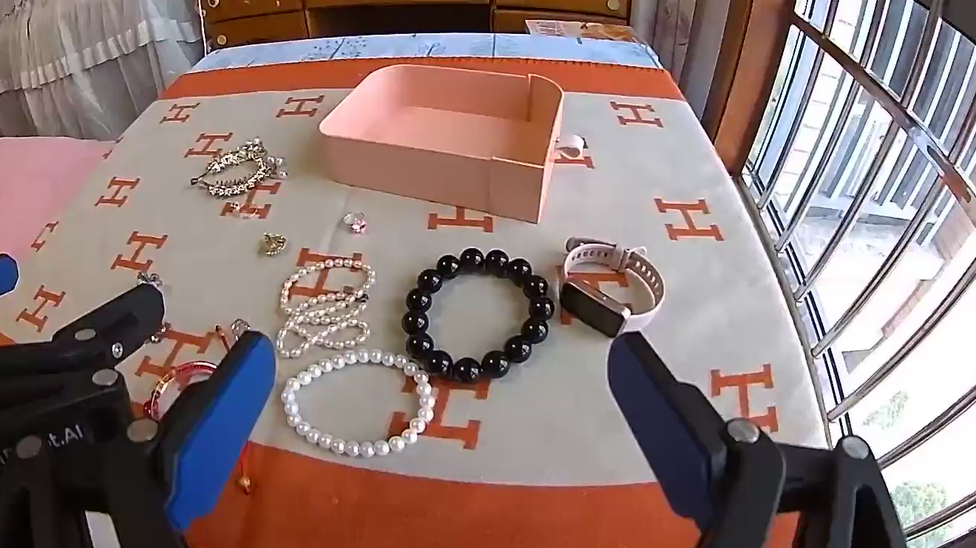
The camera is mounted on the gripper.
true width of the pink box at (449, 136) (cm): 18.4
camera-nearest of the smartwatch at (585, 302) and the pink box at (449, 136): smartwatch
